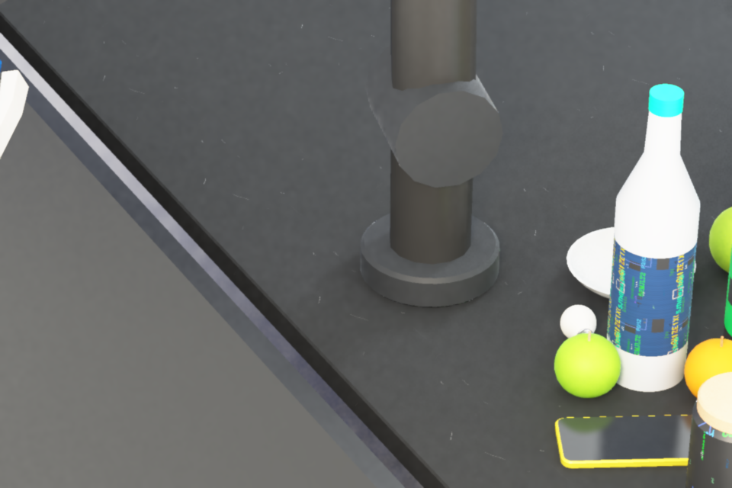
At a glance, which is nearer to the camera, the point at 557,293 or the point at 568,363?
the point at 568,363

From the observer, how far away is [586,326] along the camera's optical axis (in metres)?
2.543

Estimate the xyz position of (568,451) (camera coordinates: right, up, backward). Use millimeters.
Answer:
(183, -187, -2409)

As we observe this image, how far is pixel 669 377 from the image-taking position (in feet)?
8.195

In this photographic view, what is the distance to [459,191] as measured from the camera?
2582mm

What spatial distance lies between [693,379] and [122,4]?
984mm

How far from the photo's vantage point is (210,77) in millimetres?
2992

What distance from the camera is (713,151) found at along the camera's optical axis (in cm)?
286.6

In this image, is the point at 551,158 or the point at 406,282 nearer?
the point at 406,282

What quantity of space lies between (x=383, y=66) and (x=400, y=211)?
14.3 centimetres

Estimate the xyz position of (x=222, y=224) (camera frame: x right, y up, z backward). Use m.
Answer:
(-0.148, 0.020, -2.737)

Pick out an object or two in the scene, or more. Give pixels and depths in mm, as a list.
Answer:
- bottle (654, 255): 2416 mm

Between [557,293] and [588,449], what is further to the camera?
[557,293]

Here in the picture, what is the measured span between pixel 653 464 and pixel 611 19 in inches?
33.42

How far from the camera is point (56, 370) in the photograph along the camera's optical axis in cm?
282.4

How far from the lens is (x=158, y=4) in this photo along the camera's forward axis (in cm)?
313.6

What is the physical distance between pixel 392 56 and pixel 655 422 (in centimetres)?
42.4

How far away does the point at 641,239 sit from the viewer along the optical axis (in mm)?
2412
